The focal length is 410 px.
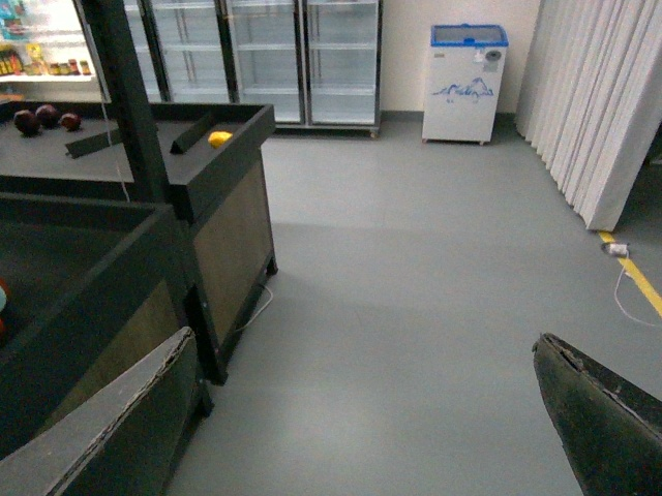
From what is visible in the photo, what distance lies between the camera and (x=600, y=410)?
0.256 ft

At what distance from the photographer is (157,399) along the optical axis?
8.0cm

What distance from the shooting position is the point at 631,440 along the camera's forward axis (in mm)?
71

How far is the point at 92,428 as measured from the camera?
6.7 centimetres

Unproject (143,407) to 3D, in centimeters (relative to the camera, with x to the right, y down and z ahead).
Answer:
(-3.5, 2.9, 7.6)

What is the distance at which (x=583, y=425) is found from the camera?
0.271ft

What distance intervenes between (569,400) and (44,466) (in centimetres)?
9.6

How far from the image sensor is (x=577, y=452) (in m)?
0.085

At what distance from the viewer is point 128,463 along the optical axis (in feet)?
0.238

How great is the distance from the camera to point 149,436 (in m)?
0.078

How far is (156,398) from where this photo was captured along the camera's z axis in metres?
0.080

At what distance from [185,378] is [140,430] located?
1.8 centimetres

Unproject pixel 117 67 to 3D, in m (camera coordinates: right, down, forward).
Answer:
(-0.392, -0.340, 0.747)

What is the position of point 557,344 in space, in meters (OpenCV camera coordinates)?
(0.051, 0.021, 0.092)

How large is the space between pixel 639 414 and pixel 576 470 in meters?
0.023
